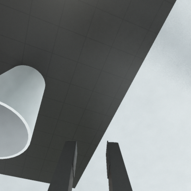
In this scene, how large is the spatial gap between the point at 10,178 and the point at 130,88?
1.173ft

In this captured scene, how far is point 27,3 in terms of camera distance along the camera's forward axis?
8.46 inches

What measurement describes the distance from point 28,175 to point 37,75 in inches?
10.75

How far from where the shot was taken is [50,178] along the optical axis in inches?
15.85

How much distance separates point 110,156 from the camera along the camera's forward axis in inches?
3.83

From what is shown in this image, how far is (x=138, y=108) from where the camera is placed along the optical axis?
303 mm

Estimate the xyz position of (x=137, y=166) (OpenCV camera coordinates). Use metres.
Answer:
(0.098, 0.165, 0.386)

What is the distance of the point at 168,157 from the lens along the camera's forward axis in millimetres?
373

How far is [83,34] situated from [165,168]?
35.5 cm

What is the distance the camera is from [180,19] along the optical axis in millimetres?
228

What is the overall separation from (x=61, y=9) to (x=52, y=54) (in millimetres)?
62

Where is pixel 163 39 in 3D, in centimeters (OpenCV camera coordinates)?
(9.9, -8.1, 24.2)

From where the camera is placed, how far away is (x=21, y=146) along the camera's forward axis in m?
0.194

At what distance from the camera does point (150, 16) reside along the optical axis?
225 millimetres

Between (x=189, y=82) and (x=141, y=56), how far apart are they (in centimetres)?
9.8

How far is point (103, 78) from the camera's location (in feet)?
0.886

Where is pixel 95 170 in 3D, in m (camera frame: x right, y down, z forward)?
(0.000, 0.178, 0.392)
